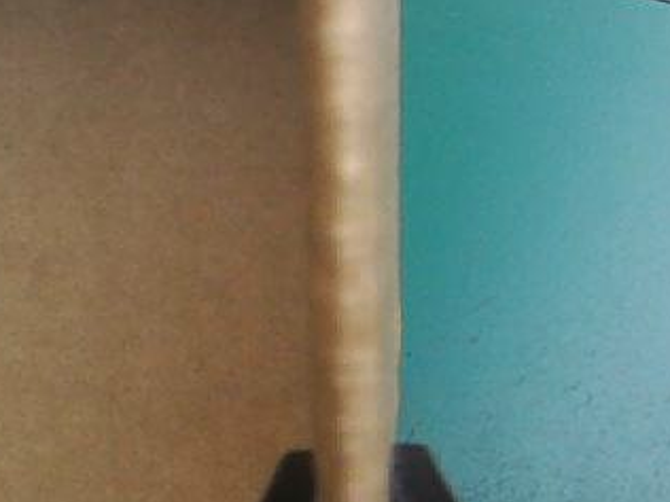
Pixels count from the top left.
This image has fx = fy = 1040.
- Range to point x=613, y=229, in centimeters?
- Roughly 51.8 cm.
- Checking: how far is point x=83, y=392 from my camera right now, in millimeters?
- Roughly 173 mm.
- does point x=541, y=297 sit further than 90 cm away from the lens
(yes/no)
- No.
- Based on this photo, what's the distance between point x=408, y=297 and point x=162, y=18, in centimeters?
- Roughly 36.4 cm.
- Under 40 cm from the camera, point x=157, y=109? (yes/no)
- Yes.
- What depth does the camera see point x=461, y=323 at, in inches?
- Roughly 20.0 in.
